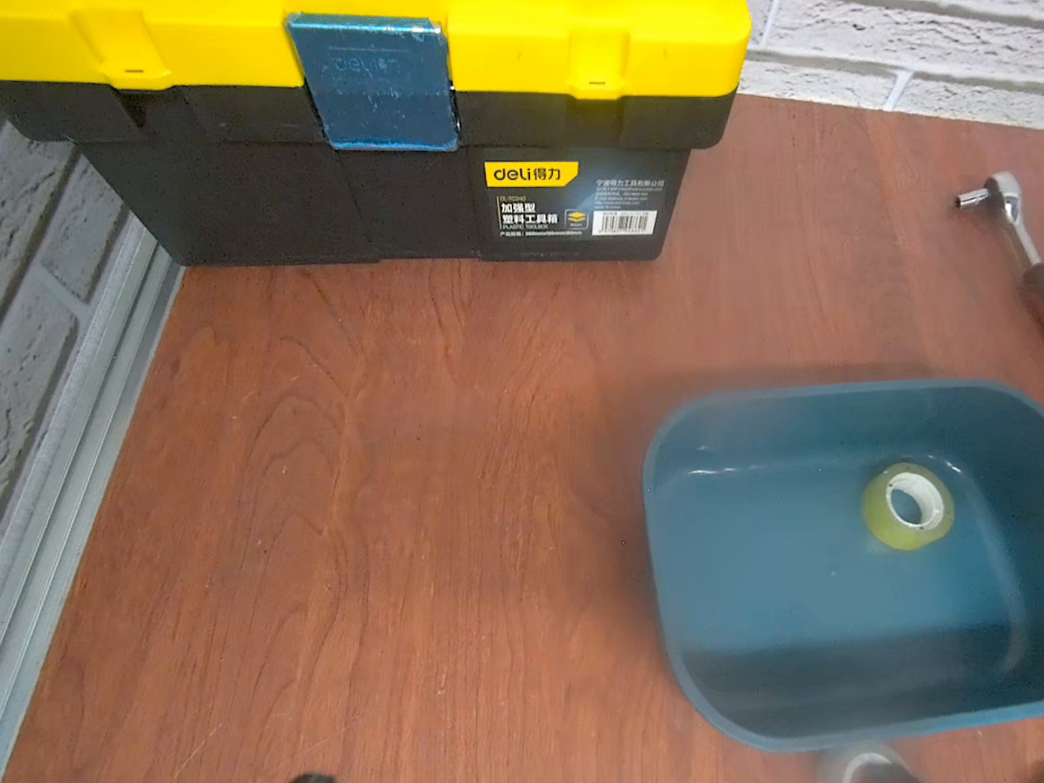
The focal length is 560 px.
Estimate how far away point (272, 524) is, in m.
0.324
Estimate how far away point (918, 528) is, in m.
0.334
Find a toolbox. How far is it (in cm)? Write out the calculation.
Pixel: (304, 112)
Edge pixels: (5, 113), (728, 113)
Span in the image = 728 - 5 = 723 px
Physical span ≈ 34.9 cm
Depth = focal length · physical span / span in the image = 560 · 34.9 / 723 = 27.0 cm
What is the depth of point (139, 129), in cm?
27.5
